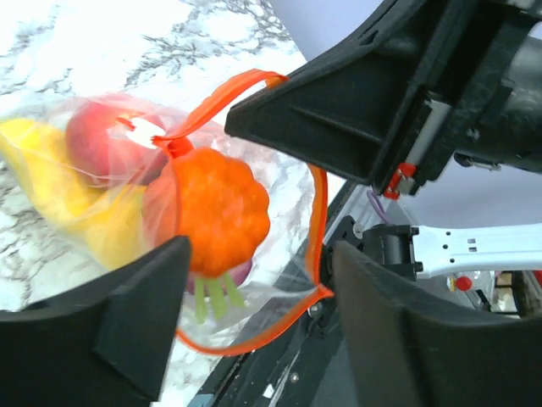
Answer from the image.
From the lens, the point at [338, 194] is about 60.1 centimeters away.
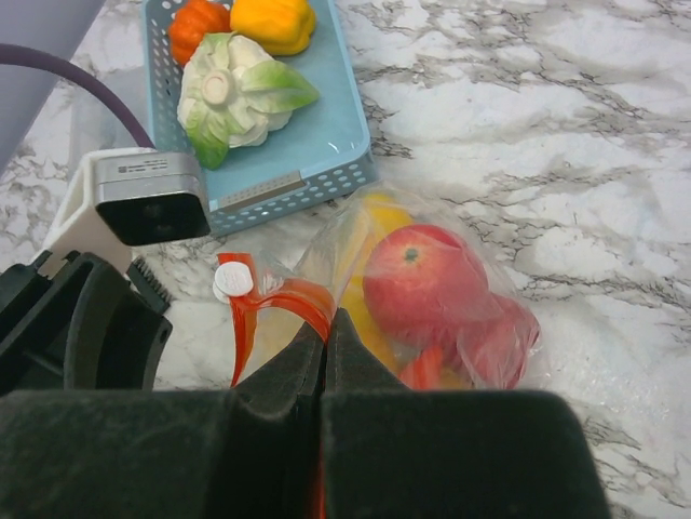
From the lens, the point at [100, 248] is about 18.3 centimeters away.
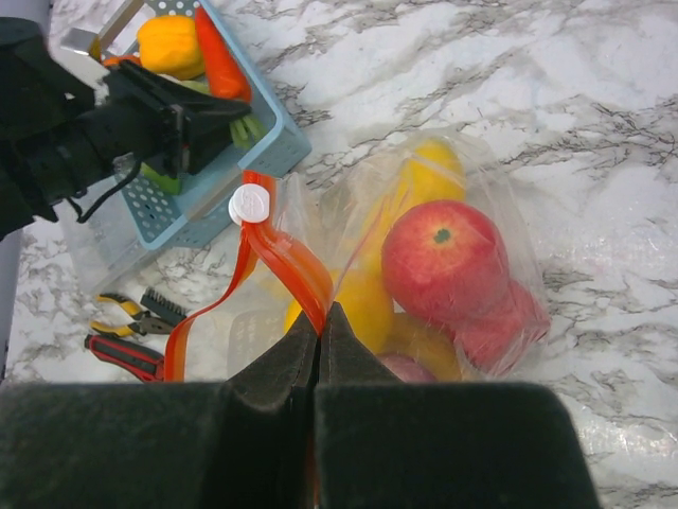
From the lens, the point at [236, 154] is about 50.9 centimeters away.
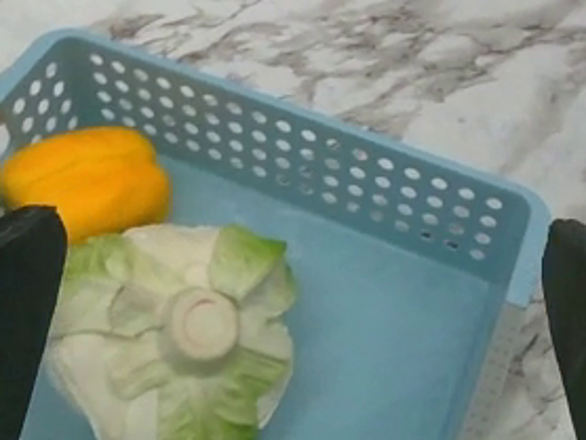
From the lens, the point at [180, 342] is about 36.1 centimeters away.
